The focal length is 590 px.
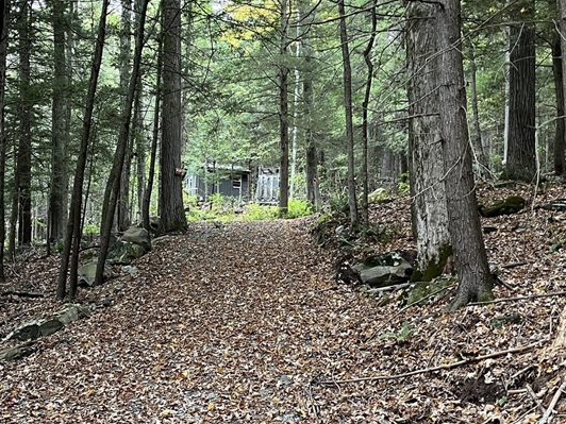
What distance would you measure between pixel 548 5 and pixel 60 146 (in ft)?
39.7

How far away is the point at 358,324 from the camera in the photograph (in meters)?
8.48

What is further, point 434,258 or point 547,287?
point 434,258

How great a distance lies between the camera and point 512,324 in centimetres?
644

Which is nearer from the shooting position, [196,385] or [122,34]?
[196,385]

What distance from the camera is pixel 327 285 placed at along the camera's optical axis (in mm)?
10865

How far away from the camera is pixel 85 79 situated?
16.7 metres

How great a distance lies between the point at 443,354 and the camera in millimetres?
6533

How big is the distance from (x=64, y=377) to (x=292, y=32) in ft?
61.2

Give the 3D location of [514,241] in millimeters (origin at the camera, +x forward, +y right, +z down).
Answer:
(9390, 3580, 474)

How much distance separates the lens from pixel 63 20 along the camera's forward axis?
1340 centimetres

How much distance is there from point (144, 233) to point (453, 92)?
10.2m

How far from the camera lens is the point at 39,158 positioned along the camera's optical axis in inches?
646

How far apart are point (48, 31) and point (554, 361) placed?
13127 millimetres

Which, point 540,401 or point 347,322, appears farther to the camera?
point 347,322

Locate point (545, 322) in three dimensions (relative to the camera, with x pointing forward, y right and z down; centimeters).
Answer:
(620, 269, 114)

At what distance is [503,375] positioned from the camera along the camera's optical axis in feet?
18.4

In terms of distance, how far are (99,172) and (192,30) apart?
5717mm

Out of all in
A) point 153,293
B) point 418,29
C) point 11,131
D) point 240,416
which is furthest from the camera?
point 11,131

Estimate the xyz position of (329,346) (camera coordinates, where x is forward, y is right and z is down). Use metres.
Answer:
(7.96, 0.61, 1.82)

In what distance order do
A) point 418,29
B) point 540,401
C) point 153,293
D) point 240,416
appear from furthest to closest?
point 153,293 → point 418,29 → point 240,416 → point 540,401

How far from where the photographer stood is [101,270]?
12.0m

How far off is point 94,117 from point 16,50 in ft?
12.4
